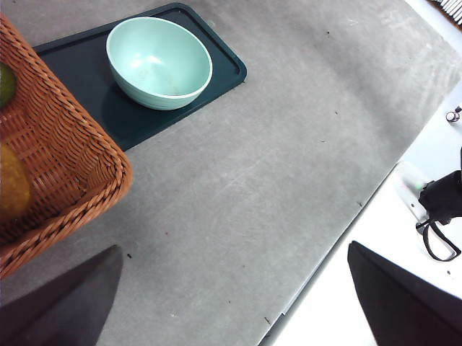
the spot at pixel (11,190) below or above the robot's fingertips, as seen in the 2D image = Above
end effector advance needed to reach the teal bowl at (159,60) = 35.5 cm
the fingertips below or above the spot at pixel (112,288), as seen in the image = Above
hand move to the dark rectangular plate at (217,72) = Left by 2.9 cm; up by 4.2 cm; forward by 39.9 cm
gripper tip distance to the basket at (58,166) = 28.1 cm
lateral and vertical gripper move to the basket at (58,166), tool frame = Left by 18.1 cm; down by 3.9 cm
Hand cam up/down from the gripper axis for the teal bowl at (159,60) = Up
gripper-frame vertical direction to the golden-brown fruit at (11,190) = Down
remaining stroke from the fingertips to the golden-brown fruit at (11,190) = 14.1 cm
